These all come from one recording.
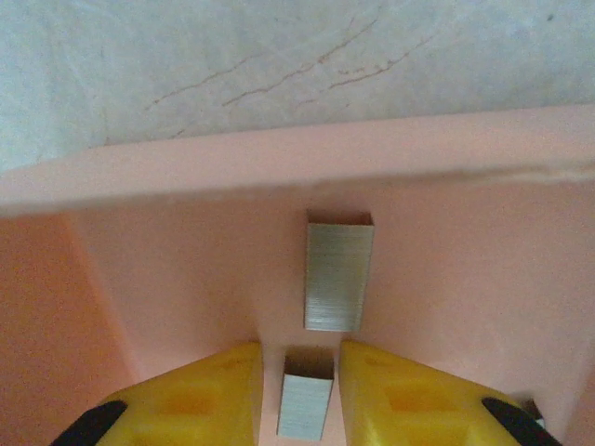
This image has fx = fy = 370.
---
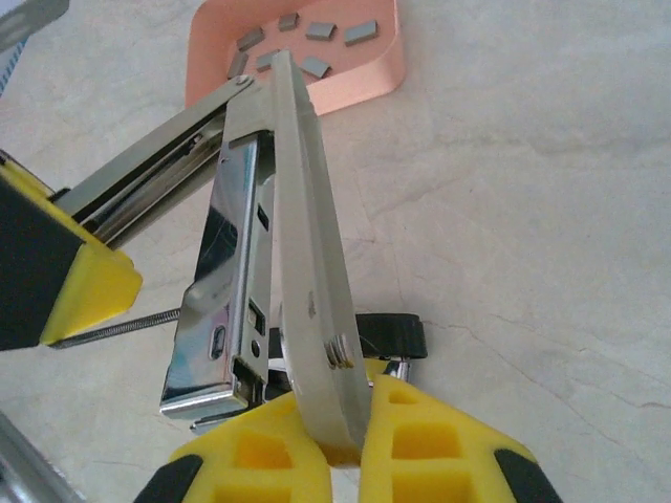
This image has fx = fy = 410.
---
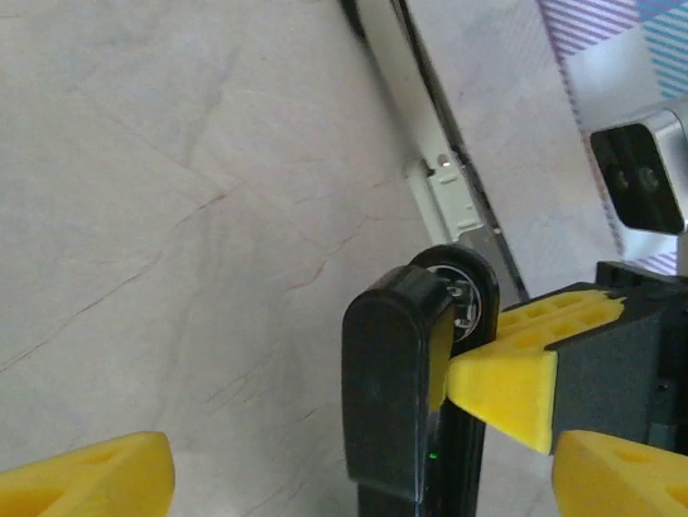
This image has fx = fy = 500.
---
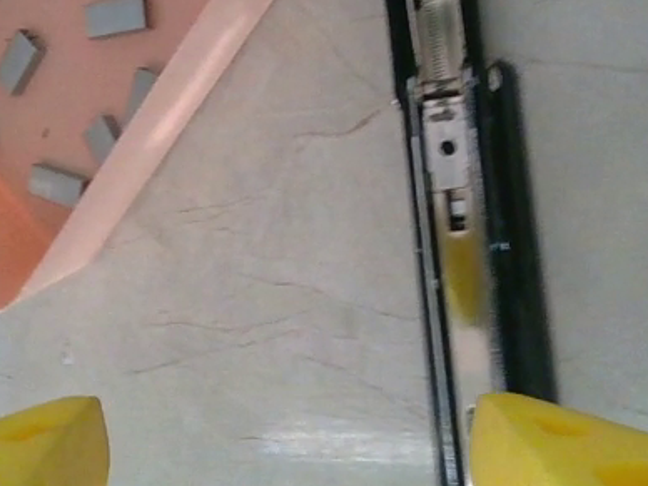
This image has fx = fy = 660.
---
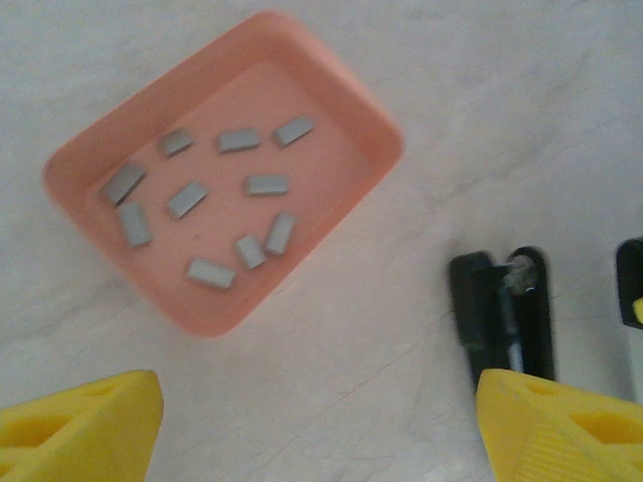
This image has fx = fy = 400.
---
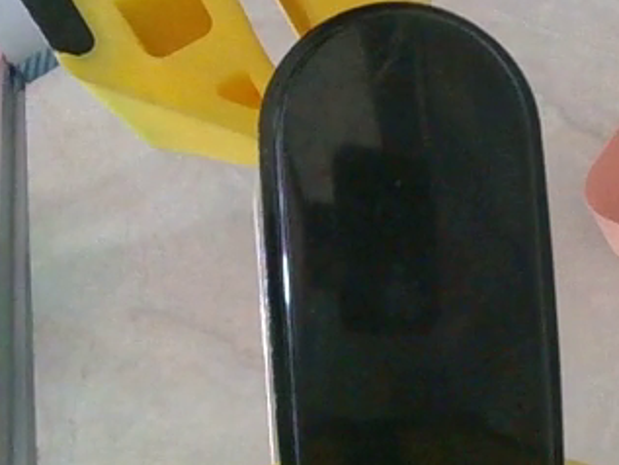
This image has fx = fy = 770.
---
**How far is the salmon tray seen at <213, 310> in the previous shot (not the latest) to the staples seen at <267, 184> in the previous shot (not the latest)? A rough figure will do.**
About 89 mm.

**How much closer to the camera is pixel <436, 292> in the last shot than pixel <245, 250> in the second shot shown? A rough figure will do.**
38 mm.

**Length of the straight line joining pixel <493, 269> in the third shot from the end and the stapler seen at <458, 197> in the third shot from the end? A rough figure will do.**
About 20 mm.

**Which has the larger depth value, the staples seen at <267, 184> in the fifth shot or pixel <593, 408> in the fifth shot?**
The staples seen at <267, 184> in the fifth shot.

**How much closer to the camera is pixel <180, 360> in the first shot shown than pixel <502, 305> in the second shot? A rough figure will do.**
141 mm.

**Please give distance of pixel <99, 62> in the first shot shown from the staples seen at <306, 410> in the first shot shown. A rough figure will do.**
About 92 mm.

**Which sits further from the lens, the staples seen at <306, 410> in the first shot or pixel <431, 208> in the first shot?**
The staples seen at <306, 410> in the first shot.

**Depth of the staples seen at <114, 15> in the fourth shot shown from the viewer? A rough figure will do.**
About 225 mm.

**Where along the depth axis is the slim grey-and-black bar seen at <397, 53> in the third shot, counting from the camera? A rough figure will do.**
About 260 mm.

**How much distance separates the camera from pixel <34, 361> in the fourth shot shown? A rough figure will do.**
About 277 mm.

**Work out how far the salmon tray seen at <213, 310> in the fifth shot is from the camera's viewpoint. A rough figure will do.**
About 245 mm.

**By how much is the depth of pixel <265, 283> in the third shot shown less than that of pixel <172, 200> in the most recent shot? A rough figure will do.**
334 mm.

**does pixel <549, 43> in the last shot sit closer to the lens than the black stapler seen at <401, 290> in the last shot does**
Nope.

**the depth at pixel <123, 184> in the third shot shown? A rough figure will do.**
About 163 mm.

